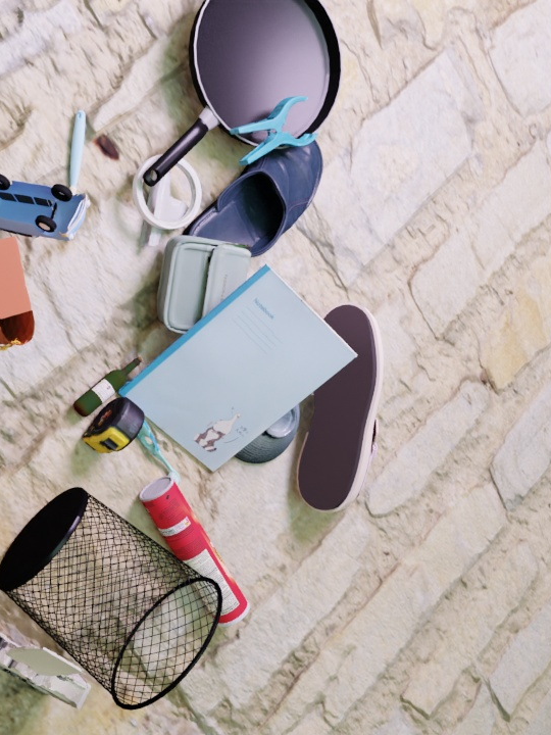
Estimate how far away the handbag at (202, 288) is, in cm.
118.4
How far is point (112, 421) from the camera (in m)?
1.13
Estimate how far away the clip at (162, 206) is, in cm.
119.4
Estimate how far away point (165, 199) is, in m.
1.17
